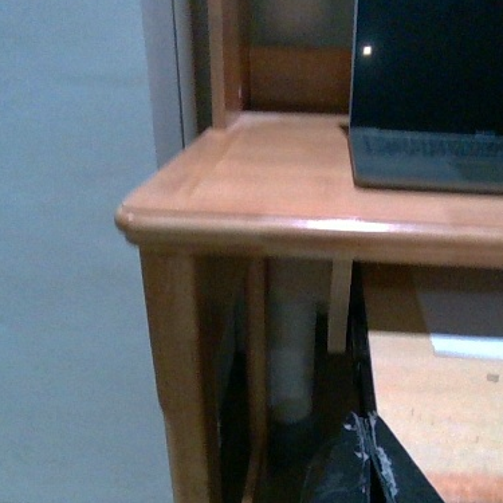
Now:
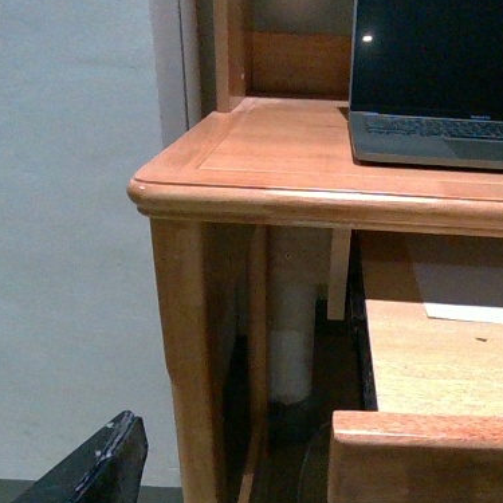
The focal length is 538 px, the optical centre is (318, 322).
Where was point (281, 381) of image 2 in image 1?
[280, 401]
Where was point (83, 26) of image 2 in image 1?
[74, 42]
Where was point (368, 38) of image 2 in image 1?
[368, 51]
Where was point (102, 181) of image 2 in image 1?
[94, 201]
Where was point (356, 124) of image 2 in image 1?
[356, 143]
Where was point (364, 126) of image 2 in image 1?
[365, 146]
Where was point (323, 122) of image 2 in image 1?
[323, 141]
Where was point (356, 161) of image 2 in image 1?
[356, 185]
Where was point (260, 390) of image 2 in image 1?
[260, 410]
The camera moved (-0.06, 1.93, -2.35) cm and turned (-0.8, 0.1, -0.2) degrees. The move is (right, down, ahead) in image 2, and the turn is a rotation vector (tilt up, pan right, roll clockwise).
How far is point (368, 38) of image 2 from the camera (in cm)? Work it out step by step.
In image 1: (368, 51)
Lens distortion: small
Corrected for the turn = (368, 51) rotated by (0.8, -0.1, 0.2) degrees = (368, 42)
Shift in y = 42 − 38 = 4 px, too small to triangulate
Depth by eye ≈ 58.8 cm
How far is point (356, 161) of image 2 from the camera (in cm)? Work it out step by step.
In image 1: (356, 185)
Lens distortion: small
Corrected for the turn = (356, 185) rotated by (0.8, -0.1, 0.2) degrees = (356, 177)
Shift in y = 177 − 161 = 16 px
Pixels from centre = 177 − 322 = -145 px
Depth = (focal length × move down − pixels from centre × move ahead) ÷ shift = (538 × 1.93 − (-145) × (-2.35)) ÷ 16 = (1038.34 − 340.75) ÷ 16 = 697.59 ÷ 16 = 43.6 cm
